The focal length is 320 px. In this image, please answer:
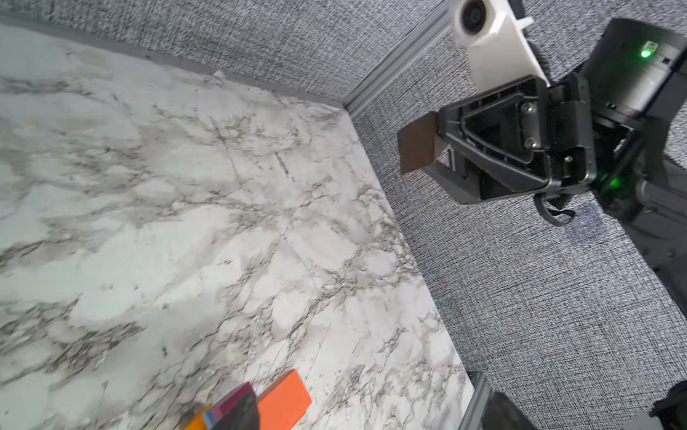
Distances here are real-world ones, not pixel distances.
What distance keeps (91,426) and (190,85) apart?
406mm

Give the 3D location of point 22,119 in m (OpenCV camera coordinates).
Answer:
(-0.300, -0.083, 0.334)

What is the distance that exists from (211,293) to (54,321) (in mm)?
130

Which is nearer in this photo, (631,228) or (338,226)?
(631,228)

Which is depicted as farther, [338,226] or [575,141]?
[338,226]

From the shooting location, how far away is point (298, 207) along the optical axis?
54.3cm

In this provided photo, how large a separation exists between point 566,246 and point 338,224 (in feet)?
1.517

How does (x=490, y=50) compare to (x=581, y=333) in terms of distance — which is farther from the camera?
(x=581, y=333)

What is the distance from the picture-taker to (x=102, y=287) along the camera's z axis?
0.314 meters

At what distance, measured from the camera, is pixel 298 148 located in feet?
2.009

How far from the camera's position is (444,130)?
16.9 cm

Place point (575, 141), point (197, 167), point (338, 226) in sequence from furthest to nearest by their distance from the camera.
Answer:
point (338, 226) > point (197, 167) > point (575, 141)

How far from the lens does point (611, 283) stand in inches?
22.32

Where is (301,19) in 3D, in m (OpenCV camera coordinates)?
(-0.068, -0.317, 0.577)

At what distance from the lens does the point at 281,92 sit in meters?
0.650

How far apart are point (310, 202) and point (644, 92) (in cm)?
45.5

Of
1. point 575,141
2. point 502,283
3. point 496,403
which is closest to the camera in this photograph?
point 496,403

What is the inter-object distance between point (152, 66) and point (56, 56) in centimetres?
10.2

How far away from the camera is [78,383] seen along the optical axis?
0.274m

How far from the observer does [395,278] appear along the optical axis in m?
0.655

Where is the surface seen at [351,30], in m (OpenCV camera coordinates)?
(0.020, -0.342, 0.649)

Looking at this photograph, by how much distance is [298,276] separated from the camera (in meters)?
0.479

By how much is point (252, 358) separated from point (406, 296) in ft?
1.199
